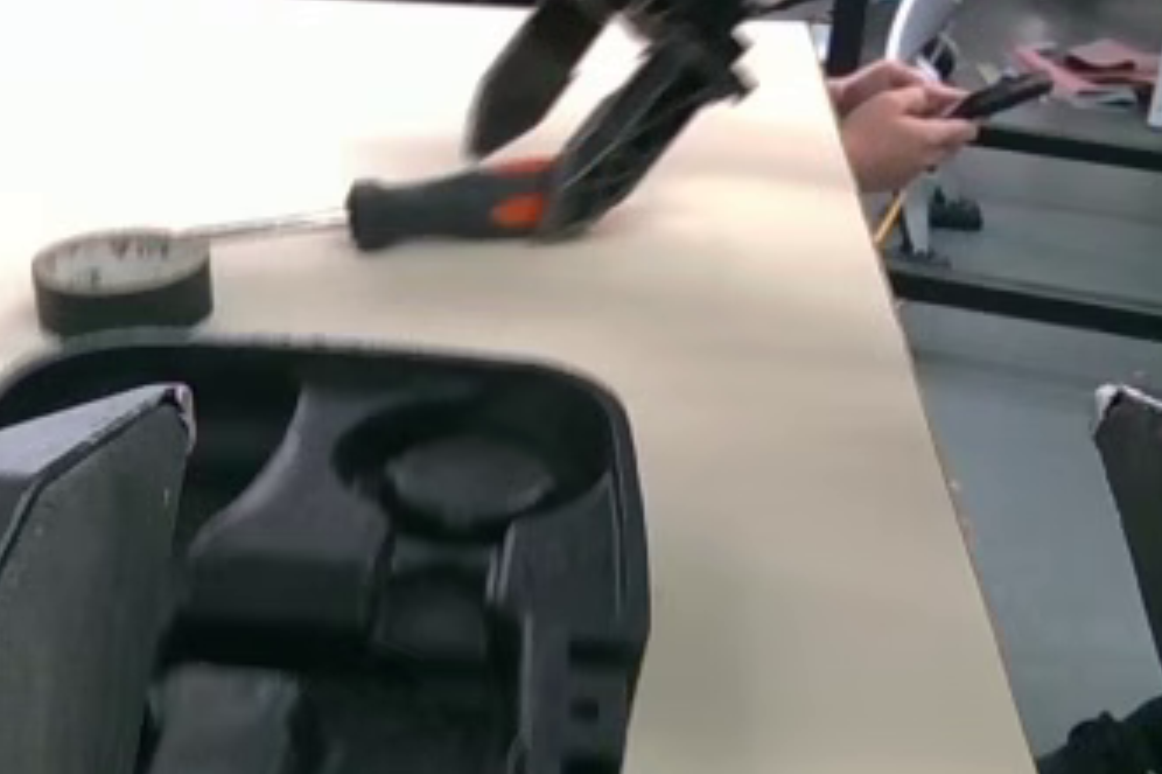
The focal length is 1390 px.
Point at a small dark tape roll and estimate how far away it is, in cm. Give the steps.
Location: (103, 281)
Edges: (37, 291), (211, 274)
Apparent span = sqrt((211 - 37)**2 + (291 - 274)**2) = 175 px
Real span ~ 4.6 cm
Depth = focal length * real span / apparent span = 1390 * 4.6 / 175 = 36.5 cm
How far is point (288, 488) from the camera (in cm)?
27.1
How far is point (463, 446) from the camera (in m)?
0.298
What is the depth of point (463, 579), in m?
0.257
